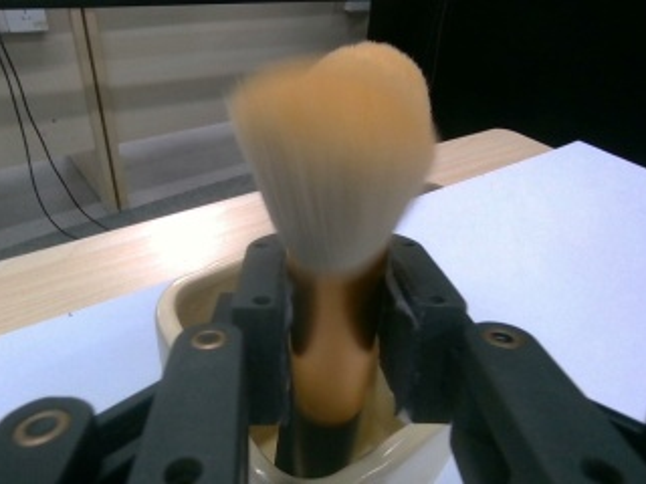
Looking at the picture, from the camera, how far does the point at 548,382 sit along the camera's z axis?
2.47 inches

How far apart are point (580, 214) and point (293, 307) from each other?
41.9cm

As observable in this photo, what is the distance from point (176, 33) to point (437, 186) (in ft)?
3.68

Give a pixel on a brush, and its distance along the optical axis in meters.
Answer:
(336,182), 0.074 meters

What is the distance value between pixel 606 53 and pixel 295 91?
1.13m

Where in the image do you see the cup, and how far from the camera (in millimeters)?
[182,303], 133 millimeters

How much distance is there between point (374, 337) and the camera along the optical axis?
0.315ft

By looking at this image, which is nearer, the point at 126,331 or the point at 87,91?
the point at 126,331

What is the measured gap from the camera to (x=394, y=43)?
1286mm

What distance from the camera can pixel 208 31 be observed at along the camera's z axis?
4.348ft

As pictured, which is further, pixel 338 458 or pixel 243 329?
pixel 338 458

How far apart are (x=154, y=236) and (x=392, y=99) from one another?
1.037 feet

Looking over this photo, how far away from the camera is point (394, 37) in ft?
4.18

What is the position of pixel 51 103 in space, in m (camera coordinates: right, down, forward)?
(-0.734, -0.374, 1.123)

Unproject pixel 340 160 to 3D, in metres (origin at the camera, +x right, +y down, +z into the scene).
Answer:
(0.003, -0.013, 0.072)

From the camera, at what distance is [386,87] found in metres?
0.07

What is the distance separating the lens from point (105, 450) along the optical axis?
0.198ft

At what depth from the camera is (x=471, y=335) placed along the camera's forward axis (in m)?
0.07

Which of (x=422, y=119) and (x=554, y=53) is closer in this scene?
(x=422, y=119)
